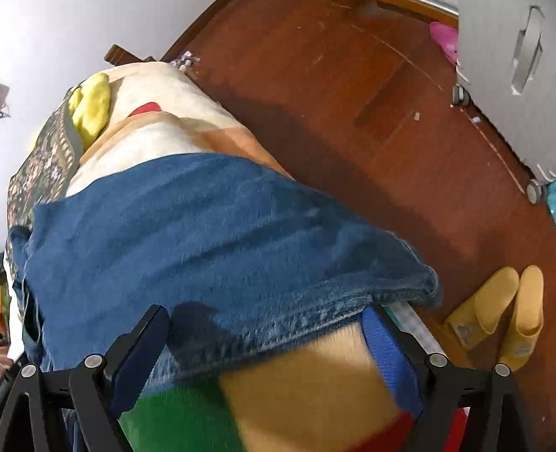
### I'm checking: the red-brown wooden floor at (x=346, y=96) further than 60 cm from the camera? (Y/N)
Y.

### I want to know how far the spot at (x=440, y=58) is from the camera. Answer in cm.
58.1

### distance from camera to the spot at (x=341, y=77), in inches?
29.3

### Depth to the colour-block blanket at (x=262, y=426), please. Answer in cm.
8.5

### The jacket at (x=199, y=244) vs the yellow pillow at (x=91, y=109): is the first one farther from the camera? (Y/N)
N.

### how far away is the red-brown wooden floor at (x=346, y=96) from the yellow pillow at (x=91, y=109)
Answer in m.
0.698

